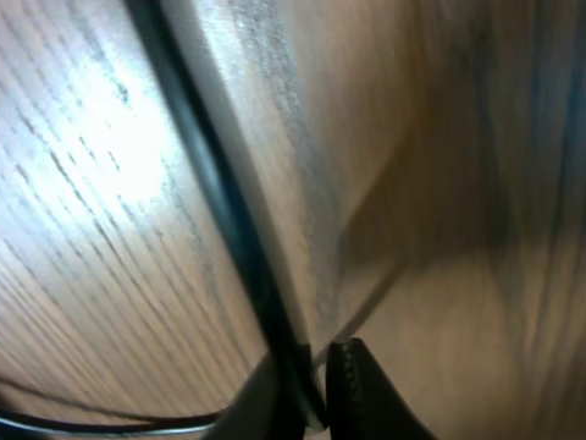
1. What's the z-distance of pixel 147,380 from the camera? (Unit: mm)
Around 151mm.
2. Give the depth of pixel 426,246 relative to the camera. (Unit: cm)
10.9cm, roughly.
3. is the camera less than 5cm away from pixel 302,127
Nope.
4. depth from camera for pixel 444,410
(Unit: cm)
I'd estimate 14.9cm.
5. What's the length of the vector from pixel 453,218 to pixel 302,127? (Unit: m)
0.047m or so.
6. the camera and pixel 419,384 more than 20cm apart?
Nope.
